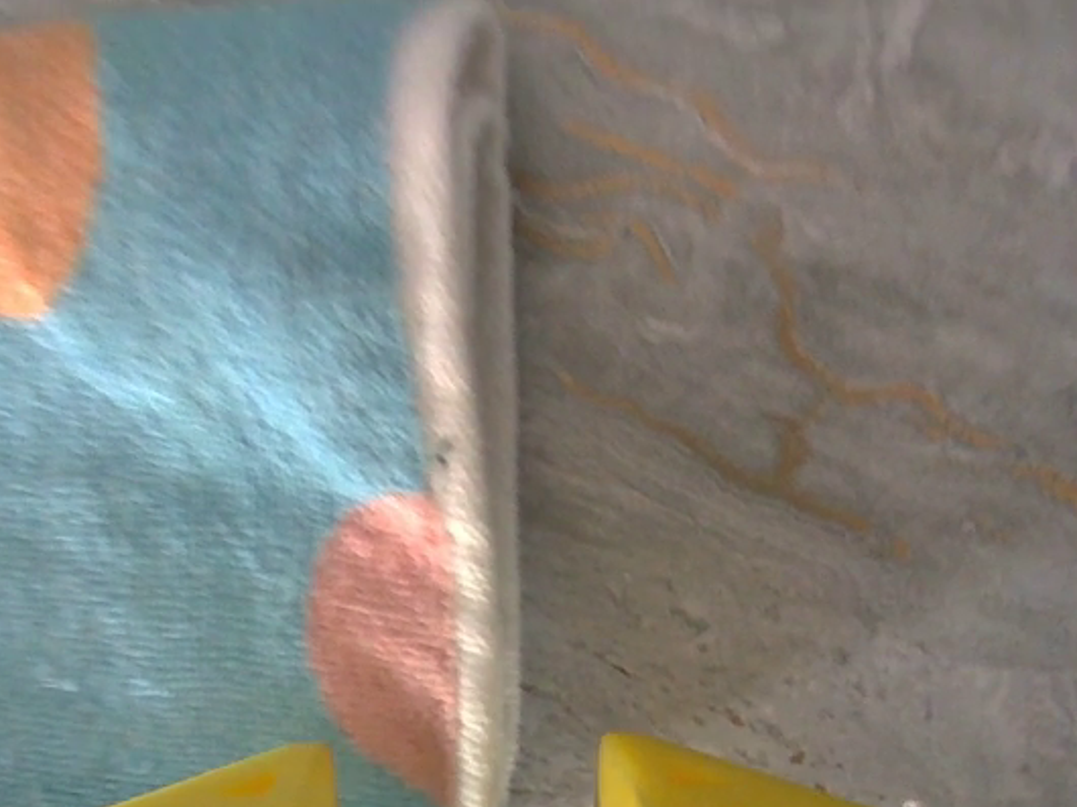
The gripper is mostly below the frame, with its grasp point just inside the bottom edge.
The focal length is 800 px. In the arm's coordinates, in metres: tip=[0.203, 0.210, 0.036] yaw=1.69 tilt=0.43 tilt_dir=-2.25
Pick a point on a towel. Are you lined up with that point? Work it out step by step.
Towel: at (159, 342)
Going straight down, the gripper lands at: (482, 752)
Gap right in the image ≈ -0.043 m
Gap up in the image ≈ 0.052 m
Image right, in the arm's axes = (cos(yaw), sin(yaw)) = (cos(1.69), sin(1.69)) = (-0.119, 0.993)
Image up, in the arm's axes = (-sin(yaw), cos(yaw)) = (-0.993, -0.119)
Move = gap right * image right + gap up * image up = -0.043 * (-0.119, 0.993) + 0.052 * (-0.993, -0.119) = (-0.047, -0.049) m
Target = tip + move = (0.203, 0.210) + (-0.047, -0.049) = (0.156, 0.161) m
Distance to move = sqrt((-0.047)^2 + (-0.049)^2) = 0.068 m
Lined up (within 0.02 m)? 0.068 >= 0.02, so no
